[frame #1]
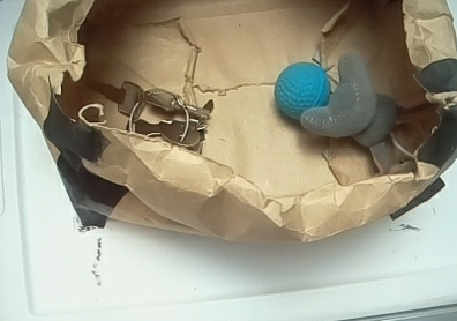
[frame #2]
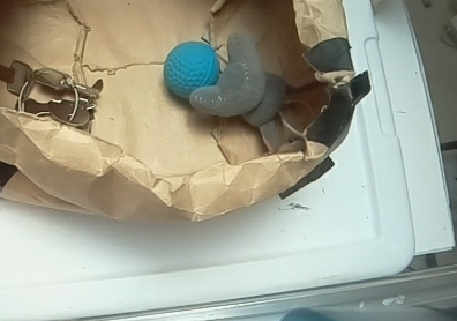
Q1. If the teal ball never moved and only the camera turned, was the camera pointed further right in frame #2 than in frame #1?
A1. yes

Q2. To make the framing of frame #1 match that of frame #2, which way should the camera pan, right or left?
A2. right

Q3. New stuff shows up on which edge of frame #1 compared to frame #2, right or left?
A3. left

